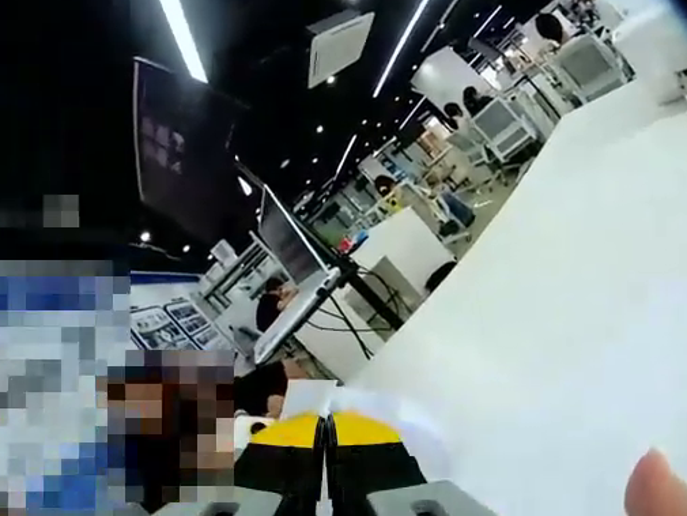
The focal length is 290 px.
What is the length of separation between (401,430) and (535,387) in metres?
0.15

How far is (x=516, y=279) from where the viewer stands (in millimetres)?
331

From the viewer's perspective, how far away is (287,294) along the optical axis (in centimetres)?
348.4

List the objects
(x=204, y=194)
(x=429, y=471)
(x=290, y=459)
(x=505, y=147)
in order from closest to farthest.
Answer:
(x=290, y=459), (x=429, y=471), (x=204, y=194), (x=505, y=147)

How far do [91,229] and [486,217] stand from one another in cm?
423.8

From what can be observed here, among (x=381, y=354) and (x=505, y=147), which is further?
(x=505, y=147)

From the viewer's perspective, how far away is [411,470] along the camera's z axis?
0.06 m

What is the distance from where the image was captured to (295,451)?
2.95 inches

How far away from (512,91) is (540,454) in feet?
11.64

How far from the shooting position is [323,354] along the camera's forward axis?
1493 mm

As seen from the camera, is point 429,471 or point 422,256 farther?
point 422,256

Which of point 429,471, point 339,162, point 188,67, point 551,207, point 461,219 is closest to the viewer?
point 429,471

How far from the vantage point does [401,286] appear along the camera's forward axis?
1.87 meters

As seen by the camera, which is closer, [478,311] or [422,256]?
[478,311]

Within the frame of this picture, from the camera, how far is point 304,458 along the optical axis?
0.07 metres

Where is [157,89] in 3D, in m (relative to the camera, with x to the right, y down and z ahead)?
(-0.428, -0.420, 0.487)

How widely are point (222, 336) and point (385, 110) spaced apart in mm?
4760

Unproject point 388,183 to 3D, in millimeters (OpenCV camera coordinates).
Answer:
(422, -702, 2594)

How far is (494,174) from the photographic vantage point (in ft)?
10.65

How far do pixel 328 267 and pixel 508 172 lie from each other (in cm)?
331.8

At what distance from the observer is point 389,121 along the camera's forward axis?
15.447 feet

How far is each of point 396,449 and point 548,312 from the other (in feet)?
0.82

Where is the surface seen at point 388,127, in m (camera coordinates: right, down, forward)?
(0.821, -2.339, 4.699)
